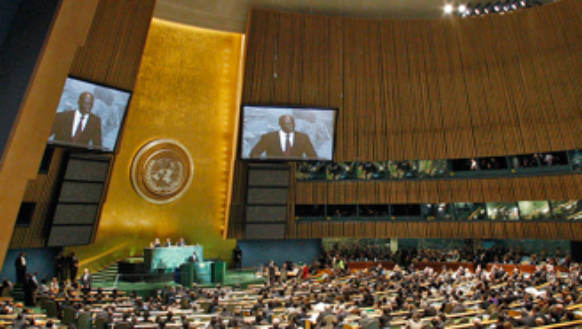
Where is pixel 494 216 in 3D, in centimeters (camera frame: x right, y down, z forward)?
(893, 225, 2475)

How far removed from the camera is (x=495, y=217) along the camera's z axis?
2465cm

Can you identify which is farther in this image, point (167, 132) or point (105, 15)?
point (167, 132)

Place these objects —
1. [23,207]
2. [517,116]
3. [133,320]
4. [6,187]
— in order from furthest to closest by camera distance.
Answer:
[517,116], [23,207], [133,320], [6,187]

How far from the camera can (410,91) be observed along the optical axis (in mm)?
26809

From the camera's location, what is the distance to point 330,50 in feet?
89.2

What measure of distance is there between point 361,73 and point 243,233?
362 inches

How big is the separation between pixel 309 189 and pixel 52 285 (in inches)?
496

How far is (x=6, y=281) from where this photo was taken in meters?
18.5

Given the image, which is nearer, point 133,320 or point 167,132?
point 133,320

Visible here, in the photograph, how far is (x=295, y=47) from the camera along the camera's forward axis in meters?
26.8

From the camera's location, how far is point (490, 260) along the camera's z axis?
77.9 feet

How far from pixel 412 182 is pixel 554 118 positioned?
22.8 feet

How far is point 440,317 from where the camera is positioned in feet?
34.0

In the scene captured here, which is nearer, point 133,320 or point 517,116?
point 133,320

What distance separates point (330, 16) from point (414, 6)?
3.99 meters

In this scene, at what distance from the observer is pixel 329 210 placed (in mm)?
27717

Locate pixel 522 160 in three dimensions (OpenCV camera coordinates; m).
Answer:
(9.96, -0.15, 24.13)

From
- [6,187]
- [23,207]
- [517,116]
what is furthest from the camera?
[517,116]

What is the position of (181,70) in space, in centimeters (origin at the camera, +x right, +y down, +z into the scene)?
(-474, -418, 2634)

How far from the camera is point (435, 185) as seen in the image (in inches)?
1034

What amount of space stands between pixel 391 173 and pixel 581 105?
8.89 meters

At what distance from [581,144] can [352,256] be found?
11.1m
